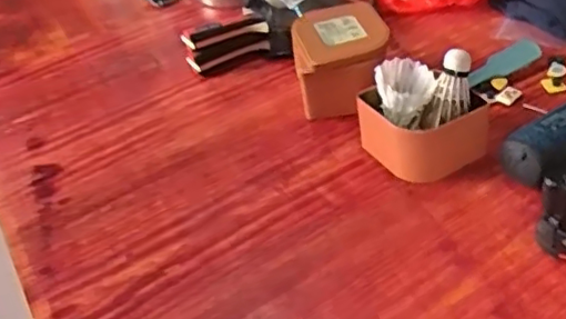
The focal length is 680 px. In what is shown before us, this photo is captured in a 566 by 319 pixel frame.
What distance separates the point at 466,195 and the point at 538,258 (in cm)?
10.1

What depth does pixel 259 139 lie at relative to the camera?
28.95 inches

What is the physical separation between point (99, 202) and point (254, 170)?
0.504ft

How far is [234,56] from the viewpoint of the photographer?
0.854 meters

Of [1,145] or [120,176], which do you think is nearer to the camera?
[120,176]

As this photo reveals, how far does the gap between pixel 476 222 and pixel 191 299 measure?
0.257 metres

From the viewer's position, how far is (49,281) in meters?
0.640

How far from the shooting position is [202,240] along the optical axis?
0.642 meters

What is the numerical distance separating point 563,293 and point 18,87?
69.5 cm

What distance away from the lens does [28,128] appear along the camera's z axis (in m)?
0.826

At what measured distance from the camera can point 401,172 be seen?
2.144ft

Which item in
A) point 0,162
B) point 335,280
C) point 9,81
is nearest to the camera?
point 335,280

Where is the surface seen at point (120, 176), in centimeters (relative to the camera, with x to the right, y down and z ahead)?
(-16.2, 1.7, 73.1)

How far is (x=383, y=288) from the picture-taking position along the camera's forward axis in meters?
0.559

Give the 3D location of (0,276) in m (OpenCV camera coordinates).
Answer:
(-0.527, 0.222, 1.401)

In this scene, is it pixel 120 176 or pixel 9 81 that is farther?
pixel 9 81

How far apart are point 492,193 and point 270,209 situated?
0.212 m

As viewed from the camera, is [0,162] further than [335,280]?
Yes

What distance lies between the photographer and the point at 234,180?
2.290 feet

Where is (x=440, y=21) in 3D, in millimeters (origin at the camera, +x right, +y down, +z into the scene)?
(210, -184, 878)

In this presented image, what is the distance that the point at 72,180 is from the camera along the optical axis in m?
0.736

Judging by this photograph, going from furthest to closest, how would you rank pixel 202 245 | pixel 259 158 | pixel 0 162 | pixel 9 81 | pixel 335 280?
pixel 9 81
pixel 0 162
pixel 259 158
pixel 202 245
pixel 335 280

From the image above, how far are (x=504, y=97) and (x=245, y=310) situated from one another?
0.365 meters
